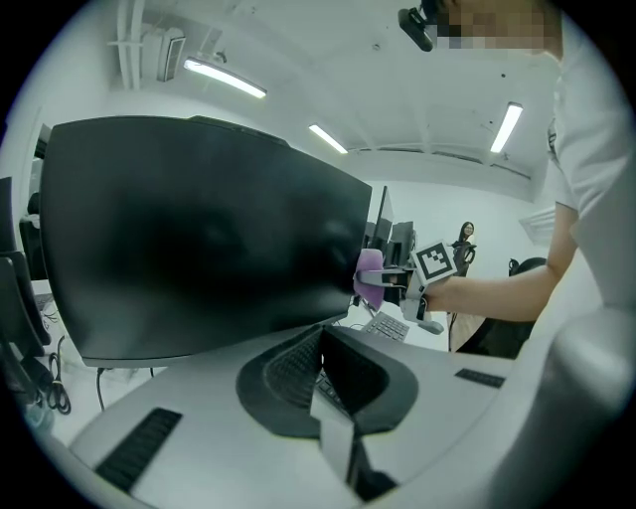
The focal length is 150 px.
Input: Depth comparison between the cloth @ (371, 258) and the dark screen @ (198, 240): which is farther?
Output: cloth
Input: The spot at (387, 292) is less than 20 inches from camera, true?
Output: yes
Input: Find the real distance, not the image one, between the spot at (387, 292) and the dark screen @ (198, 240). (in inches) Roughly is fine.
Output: 14
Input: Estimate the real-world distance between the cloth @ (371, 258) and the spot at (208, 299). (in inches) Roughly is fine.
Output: 12
